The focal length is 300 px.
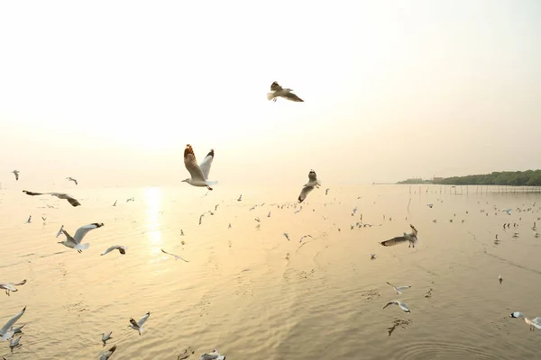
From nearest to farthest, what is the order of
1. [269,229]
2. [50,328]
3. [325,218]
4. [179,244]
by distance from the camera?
[50,328] → [179,244] → [269,229] → [325,218]

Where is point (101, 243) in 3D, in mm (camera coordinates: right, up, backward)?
(-18392, -6915, -32562)

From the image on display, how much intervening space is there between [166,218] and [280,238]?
29.3 metres

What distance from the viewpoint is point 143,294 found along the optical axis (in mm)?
17438

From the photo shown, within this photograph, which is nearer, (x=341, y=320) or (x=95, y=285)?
(x=341, y=320)

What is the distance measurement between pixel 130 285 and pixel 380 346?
15115 mm

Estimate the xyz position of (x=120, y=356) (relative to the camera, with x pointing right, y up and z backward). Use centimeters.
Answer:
(-563, -665, -1123)

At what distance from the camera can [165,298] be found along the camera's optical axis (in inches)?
664

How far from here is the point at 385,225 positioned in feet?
138

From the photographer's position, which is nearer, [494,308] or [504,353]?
[504,353]

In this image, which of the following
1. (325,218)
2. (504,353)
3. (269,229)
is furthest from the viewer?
(325,218)

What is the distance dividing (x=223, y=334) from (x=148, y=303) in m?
5.63

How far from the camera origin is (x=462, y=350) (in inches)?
456

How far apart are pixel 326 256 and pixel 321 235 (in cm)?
967

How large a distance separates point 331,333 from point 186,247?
791 inches

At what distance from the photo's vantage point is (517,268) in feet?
69.8

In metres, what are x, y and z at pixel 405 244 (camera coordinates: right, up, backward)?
(13.74, -6.57, -30.52)

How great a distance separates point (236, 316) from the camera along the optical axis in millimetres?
14492

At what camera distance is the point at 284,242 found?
3139cm

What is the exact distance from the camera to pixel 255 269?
22062 millimetres

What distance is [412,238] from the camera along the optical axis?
12609mm

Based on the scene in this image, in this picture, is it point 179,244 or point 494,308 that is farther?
point 179,244

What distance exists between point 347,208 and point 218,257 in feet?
157
